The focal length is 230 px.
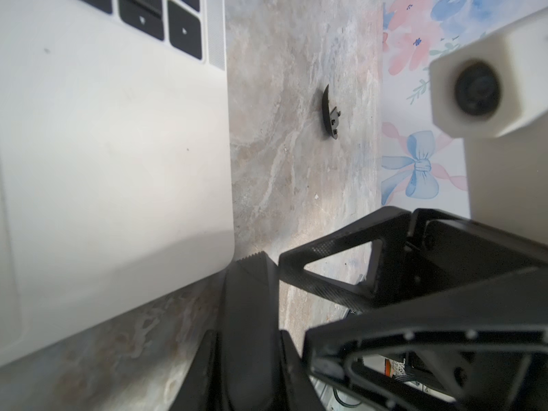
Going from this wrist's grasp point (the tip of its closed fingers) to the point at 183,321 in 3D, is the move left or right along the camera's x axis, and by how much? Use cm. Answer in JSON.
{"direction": "left", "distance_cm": 3.3}

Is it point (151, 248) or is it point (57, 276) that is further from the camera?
point (151, 248)

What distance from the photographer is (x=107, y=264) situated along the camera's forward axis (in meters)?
0.073

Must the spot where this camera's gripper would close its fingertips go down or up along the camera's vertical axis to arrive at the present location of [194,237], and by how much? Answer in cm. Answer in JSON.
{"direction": "up", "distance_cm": 3.7}

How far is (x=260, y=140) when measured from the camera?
158 mm

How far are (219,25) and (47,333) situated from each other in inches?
5.56

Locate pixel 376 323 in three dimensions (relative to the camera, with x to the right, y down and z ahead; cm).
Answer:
(3.6, 4.0, 8.7)

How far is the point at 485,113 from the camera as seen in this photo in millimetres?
105

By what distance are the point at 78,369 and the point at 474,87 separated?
0.595 ft

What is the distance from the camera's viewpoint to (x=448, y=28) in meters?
0.492

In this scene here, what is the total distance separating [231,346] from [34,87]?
9.3 centimetres

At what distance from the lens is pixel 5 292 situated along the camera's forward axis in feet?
0.171

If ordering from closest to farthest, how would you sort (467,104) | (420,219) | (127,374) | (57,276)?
(57,276)
(127,374)
(467,104)
(420,219)

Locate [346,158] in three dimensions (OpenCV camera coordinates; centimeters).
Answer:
(9.5, -5.9, 32.6)

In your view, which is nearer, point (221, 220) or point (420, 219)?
point (221, 220)

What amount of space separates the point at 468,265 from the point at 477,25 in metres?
0.560

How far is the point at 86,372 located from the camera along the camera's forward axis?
72 mm

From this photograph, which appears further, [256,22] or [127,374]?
[256,22]

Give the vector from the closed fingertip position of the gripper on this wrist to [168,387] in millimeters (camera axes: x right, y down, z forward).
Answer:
(-38, 28, 7)

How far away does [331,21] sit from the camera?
0.858 ft

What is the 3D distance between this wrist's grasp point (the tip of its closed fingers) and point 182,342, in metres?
0.037

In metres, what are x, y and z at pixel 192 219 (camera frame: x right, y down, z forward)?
(-0.039, 0.006, 0.106)

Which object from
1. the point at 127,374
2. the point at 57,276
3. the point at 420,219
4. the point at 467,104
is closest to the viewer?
the point at 57,276

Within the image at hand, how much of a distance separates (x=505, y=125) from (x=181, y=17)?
0.136m

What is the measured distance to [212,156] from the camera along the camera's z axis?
4.51 inches

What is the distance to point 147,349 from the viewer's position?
9.2cm

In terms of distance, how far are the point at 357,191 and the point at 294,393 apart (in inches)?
13.85
